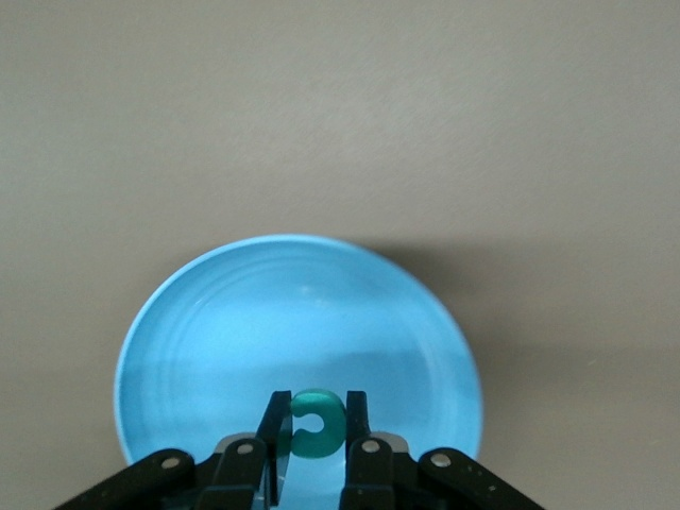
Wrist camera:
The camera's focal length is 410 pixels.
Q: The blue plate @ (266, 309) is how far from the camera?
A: Roughly 23.3 cm
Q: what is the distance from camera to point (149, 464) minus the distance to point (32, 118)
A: Roughly -11.8 cm
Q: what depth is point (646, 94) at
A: Roughly 20.8 cm
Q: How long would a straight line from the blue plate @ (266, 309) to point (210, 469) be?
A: Roughly 12.2 cm
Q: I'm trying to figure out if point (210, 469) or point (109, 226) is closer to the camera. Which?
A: Point (210, 469)
